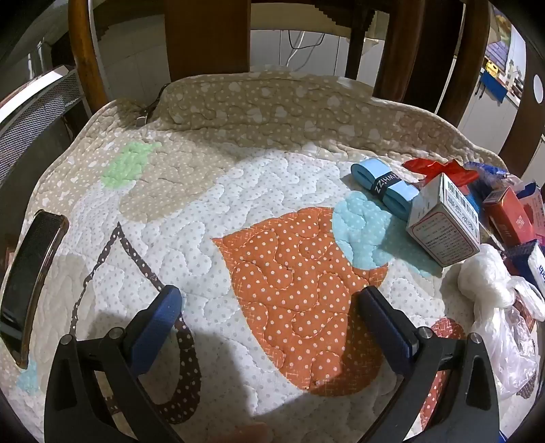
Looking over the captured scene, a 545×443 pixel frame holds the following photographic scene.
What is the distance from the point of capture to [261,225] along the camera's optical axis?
13.9 cm

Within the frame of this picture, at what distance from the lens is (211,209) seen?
5.82 inches

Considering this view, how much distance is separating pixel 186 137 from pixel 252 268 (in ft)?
0.563

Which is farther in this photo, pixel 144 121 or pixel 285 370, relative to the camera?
pixel 144 121

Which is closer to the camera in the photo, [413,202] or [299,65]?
[413,202]

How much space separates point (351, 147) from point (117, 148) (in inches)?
11.25

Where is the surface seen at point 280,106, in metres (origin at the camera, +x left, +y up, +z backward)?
(-0.008, 0.116, -0.177)

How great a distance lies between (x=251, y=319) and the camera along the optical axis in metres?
0.105

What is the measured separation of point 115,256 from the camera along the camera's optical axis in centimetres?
12.5

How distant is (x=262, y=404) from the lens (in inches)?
3.10

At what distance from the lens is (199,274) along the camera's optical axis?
0.393ft

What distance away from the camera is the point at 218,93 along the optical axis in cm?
17.3

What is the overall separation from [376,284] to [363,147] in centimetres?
13.9

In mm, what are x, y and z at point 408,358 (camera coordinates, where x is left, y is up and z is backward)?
(-51, -49, -54)

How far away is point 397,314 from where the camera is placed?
0.249ft

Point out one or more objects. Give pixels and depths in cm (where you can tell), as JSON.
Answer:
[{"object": "white carton", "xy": [442, 228], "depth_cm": 9.0}, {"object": "quilted cushion", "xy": [211, 217], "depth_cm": 14.3}, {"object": "light-blue folded band", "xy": [384, 192]}, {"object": "red box", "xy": [510, 217]}]

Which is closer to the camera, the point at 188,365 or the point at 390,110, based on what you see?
the point at 188,365

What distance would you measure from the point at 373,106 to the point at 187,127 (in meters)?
0.197
